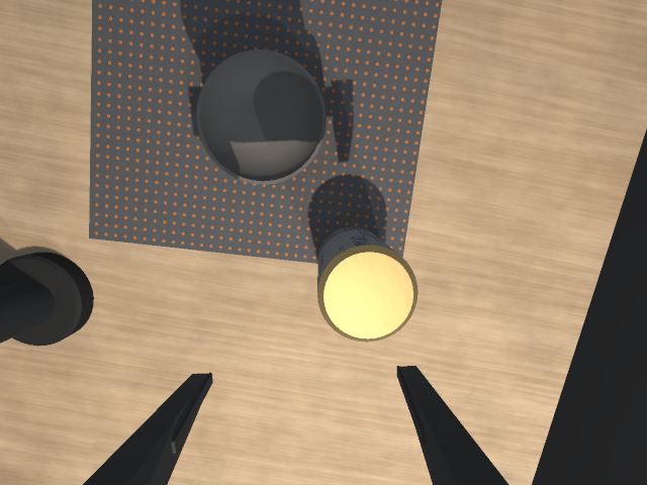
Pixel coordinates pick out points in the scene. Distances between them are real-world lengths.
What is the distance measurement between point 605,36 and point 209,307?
45.4cm

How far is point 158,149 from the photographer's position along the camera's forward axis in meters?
0.32

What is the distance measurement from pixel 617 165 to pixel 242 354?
41.6cm

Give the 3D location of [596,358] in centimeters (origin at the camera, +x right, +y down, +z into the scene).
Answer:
(40.5, 17.1, 50.4)

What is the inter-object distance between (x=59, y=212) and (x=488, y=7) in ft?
1.46

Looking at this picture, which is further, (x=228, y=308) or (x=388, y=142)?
(x=228, y=308)

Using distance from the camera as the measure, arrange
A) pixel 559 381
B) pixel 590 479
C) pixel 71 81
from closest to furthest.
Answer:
pixel 71 81
pixel 559 381
pixel 590 479

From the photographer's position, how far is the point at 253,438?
0.37 metres

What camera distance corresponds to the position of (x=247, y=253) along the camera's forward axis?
338 mm

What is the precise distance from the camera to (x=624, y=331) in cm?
47.0

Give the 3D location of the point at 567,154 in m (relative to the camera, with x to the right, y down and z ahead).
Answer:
(0.235, -0.085, 0.327)

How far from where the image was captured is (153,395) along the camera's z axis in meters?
0.36

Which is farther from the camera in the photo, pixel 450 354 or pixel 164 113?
pixel 450 354

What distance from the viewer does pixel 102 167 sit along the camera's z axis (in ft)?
1.06

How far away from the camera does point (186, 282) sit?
1.122 ft

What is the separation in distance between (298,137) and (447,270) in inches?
7.71

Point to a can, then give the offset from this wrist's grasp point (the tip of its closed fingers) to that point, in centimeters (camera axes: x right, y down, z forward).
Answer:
(364, 286), offset (3.3, -2.0, 9.2)

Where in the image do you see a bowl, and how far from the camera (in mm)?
(261, 116), 315 mm

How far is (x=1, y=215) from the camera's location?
330 millimetres
